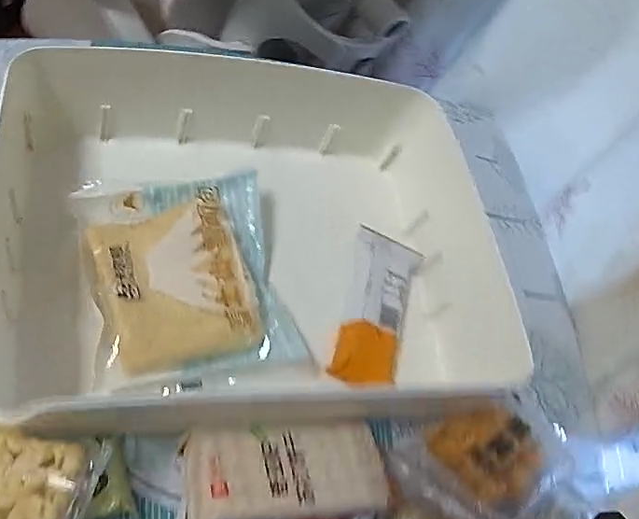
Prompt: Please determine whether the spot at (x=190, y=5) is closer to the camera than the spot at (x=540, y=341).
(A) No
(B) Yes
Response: A

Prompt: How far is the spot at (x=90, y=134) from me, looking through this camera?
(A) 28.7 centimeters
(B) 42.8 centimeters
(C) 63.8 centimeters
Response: B

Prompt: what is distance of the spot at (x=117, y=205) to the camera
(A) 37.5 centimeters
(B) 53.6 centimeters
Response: A

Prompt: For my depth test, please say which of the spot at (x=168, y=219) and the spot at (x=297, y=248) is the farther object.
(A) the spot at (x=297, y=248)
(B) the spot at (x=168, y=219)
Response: A

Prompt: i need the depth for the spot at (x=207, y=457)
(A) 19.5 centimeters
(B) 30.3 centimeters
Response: B

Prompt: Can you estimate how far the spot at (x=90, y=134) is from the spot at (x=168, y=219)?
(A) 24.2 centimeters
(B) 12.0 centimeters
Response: B

